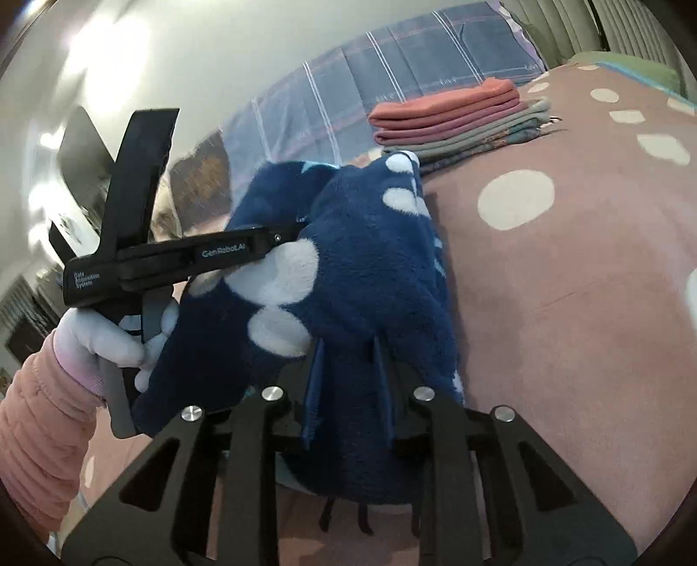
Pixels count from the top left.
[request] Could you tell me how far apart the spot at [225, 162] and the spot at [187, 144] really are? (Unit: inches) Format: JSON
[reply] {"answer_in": 16.5}
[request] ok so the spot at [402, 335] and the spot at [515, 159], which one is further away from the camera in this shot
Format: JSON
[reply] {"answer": "spot at [515, 159]"}
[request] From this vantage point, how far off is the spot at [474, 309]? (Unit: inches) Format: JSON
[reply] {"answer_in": 5.6}
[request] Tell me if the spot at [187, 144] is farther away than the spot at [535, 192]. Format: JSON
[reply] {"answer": true}
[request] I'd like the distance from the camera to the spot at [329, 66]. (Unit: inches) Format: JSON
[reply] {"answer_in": 33.3}
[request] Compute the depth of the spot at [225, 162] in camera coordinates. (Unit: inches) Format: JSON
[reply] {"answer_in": 44.8}
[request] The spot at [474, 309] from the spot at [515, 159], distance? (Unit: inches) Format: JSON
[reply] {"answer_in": 7.1}
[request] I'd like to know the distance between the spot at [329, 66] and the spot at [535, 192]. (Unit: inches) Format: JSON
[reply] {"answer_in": 41.7}
